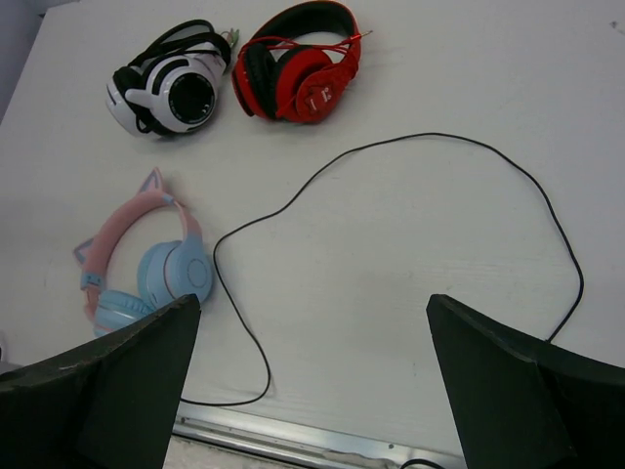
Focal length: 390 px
How far do I need to slide sideways to line up with the headphones near column 174, row 269? Left: 14.7 centimeters.
how far forward along the approach axis is the headphones near column 174, row 269 relative to the finger tips 16.4 centimeters.
